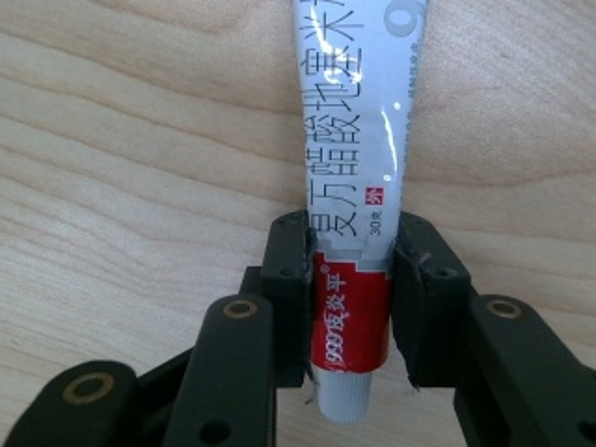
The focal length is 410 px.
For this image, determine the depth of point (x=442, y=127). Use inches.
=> I'd estimate 3.8in.
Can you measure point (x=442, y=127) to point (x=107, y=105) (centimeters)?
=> Close to 8.1cm.
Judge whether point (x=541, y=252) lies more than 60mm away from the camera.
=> Yes.
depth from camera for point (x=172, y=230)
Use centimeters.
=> It's about 10.8cm away.
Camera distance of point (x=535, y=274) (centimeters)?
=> About 10.8cm from the camera.
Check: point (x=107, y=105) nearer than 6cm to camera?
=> No.
